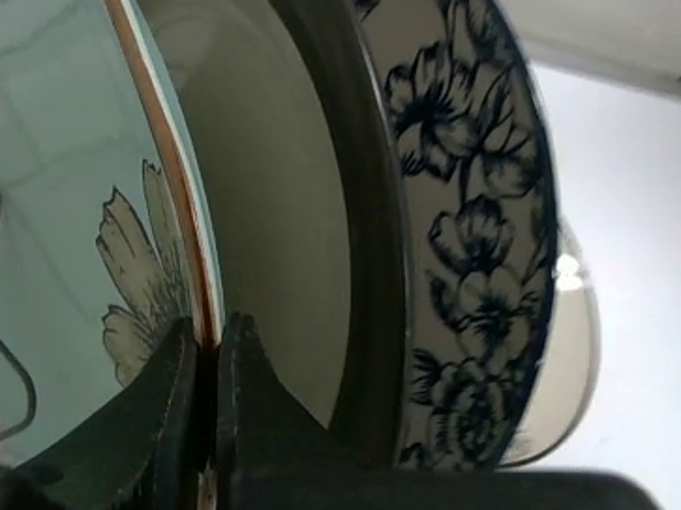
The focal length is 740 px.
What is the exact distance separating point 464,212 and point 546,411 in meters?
0.275

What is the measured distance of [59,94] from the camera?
169 mm

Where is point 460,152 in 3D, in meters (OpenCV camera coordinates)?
(0.032, -0.028, 0.207)

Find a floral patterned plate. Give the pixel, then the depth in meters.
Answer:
(462, 156), 0.207 meters

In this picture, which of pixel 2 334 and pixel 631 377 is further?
pixel 631 377

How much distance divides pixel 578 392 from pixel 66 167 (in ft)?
1.208

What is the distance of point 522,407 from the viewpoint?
19.0 cm

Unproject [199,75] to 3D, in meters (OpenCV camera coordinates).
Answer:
(-0.037, -0.047, 0.191)

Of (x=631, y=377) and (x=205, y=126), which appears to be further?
(x=631, y=377)

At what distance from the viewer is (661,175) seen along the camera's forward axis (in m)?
0.662

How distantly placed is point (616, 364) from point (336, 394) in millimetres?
403

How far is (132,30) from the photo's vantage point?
124 mm

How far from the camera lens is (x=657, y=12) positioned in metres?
0.655

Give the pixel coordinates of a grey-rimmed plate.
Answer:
(257,156)

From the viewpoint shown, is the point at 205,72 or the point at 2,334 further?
the point at 2,334

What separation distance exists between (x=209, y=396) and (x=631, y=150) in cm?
61.8

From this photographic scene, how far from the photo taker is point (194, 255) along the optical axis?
12.5 centimetres

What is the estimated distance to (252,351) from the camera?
11.9 centimetres

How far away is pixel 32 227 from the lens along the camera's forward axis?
20.1cm
